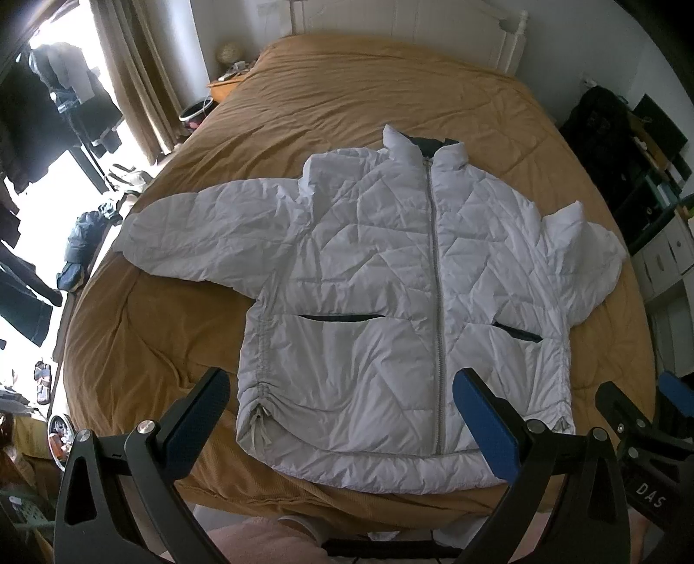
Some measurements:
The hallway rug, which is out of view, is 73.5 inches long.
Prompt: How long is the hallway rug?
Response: 73.5 inches.

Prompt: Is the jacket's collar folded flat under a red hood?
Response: No, it has a stand-up collar and no red hood.

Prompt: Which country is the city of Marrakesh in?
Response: Marrakesh is in Morocco.

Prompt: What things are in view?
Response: Jacket, bed, curtain, hanging clothes, drawers, gripper fingers.

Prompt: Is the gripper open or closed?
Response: The gripper is open.

Prompt: What depth would a depth sensor at the camera report for the white quilted puffer jacket at pixel [390, 303] (inches)?
Response: 17.3 inches

